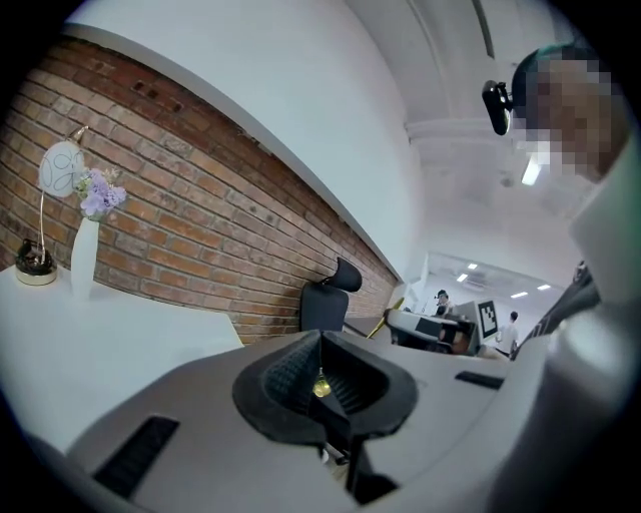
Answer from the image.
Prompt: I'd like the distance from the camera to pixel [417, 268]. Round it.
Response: 235 cm

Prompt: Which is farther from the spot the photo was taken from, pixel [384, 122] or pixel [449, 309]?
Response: pixel [384, 122]

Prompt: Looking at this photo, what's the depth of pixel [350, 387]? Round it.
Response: 7 cm

